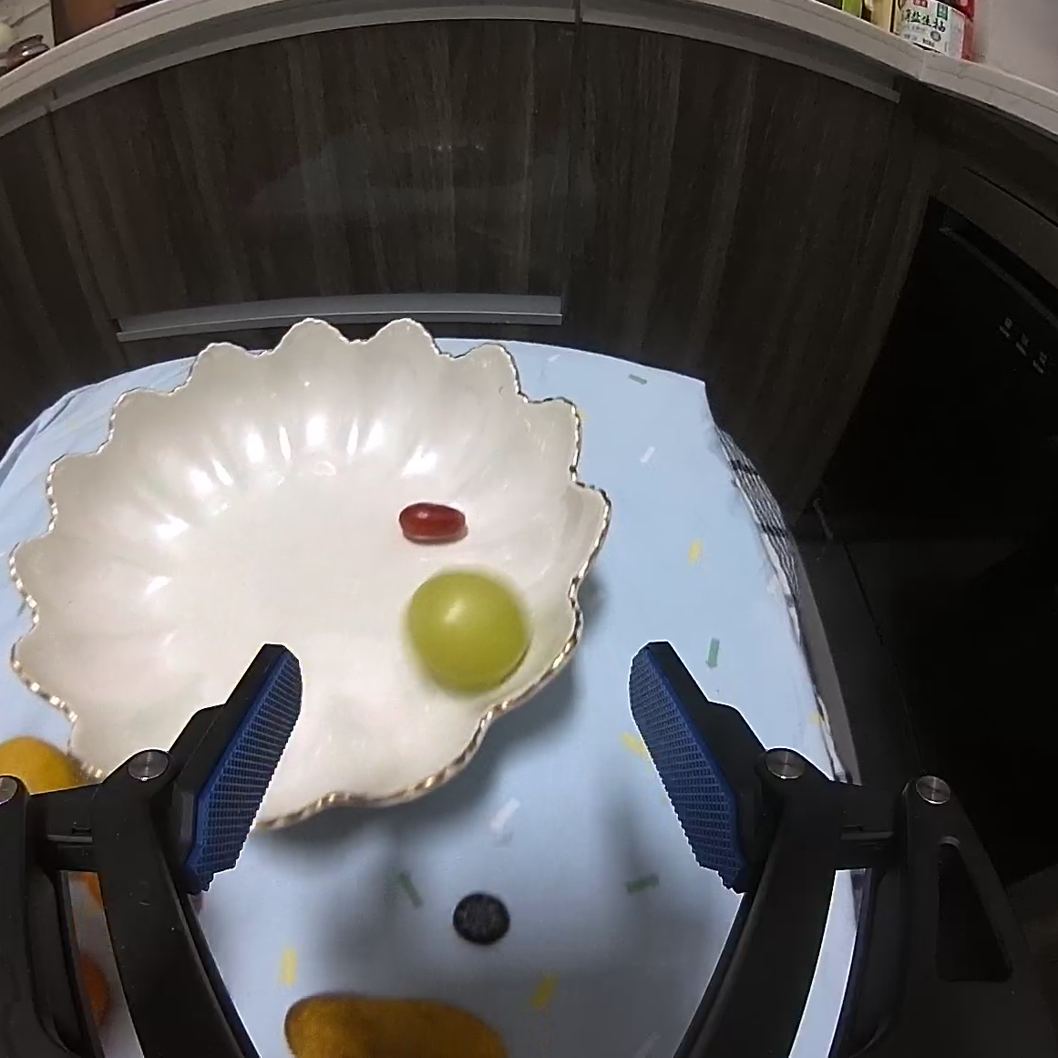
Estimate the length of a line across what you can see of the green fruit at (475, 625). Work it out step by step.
Real span ≈ 4.5 cm
Opposite edges: (417, 654), (520, 603)
Apparent span = sqrt((520 - 417)^2 + (654 - 603)^2) = 115 px
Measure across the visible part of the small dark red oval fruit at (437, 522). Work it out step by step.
Real span ≈ 3.3 cm
Opposite edges: (400, 522), (465, 522)
Apparent span = 465 - 400 = 65 px
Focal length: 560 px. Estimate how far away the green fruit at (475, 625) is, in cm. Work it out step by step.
Depth = focal length * real span / apparent span = 560 * 4.5 / 115 = 21.9 cm
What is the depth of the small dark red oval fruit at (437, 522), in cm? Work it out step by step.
Depth = focal length * real span / apparent span = 560 * 3.3 / 65 = 28.4 cm
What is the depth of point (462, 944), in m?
0.164
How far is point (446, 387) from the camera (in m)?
0.314
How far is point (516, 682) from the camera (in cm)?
19.4
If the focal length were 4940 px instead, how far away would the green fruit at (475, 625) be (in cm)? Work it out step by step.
Depth = focal length * real span / apparent span = 4940 * 4.5 / 115 = 193.3 cm
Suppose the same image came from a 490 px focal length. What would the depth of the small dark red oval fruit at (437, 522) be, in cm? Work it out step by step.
Depth = focal length * real span / apparent span = 490 * 3.3 / 65 = 24.9 cm
